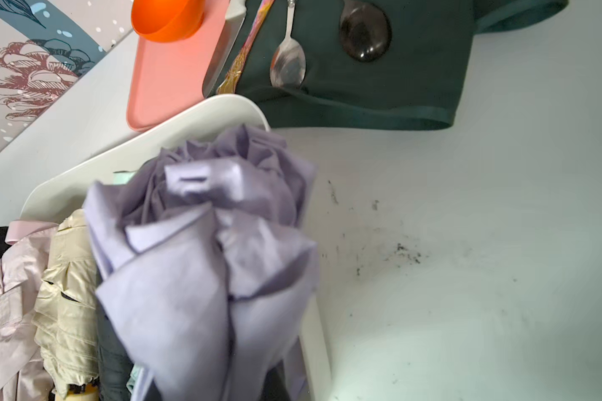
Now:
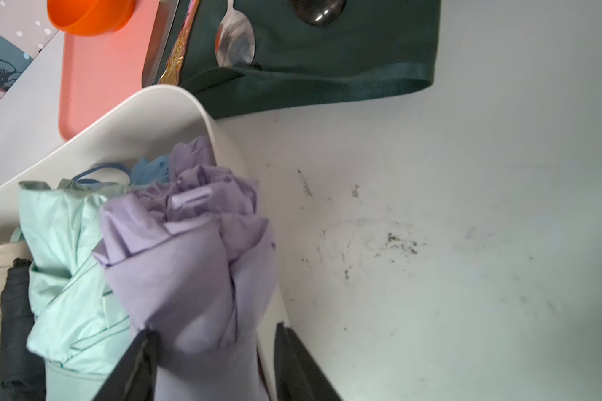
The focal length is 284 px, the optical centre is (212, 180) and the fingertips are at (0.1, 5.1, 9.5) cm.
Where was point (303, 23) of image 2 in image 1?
[349, 57]
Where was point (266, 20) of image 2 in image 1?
[317, 50]
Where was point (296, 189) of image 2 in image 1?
[324, 196]
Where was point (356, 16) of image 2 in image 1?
[396, 58]
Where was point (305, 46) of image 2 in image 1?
[348, 78]
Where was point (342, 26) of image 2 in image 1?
[382, 65]
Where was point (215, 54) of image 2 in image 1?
[269, 73]
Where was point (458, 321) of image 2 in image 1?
[445, 322]
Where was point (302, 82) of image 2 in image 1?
[342, 109]
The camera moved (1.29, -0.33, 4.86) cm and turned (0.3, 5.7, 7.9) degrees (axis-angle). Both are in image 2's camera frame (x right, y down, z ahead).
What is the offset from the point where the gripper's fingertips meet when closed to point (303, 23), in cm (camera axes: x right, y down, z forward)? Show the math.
In image 1: (349, 57)
Lens distortion: small
With the camera's turn undone = (349, 57) rotated by (-0.3, -5.7, -7.9) degrees = (298, 48)
Parallax in y = 48 − 23 = 25 px
Pixels from centre = 48 − 180 = -132 px
Depth = (focal length × move down − pixels from centre × move ahead) ÷ parallax = (284 × (-0.33) − (-132) × 4.86) ÷ 25 = (-93.72 − (-641.52)) ÷ 25 = 547.8 ÷ 25 = 21.9 cm
Right of the camera ≈ 7.0 cm
Down from the camera ≈ -11.3 cm
From the fingertips = (right, down, depth) − fingertips = (7.0, -11.3, 21.9) − (0.1, 5.1, 9.5) = (6.9, -16.4, 12.4) cm
Between the fingers? no
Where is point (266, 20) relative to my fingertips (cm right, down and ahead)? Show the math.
In image 1: (317, 50)
Lens distortion: small
With the camera's turn undone = (317, 50) rotated by (-0.3, -5.7, -7.9) degrees = (268, 44)
Parallax in y = 44 − 20 = 24 px
Pixels from centre = 44 − 180 = -136 px
Depth = (focal length × move down − pixels from centre × move ahead) ÷ parallax = (284 × (-0.33) − (-136) × 4.86) ÷ 24 = (-93.72 − (-660.96)) ÷ 24 = 567.24 ÷ 24 = 23.6 cm
Right of the camera ≈ 4.5 cm
Down from the camera ≈ -12.4 cm
From the fingertips = (right, down, depth) − fingertips = (4.5, -12.4, 23.6) − (0.1, 5.1, 9.5) = (4.4, -17.5, 14.1) cm
Between the fingers? no
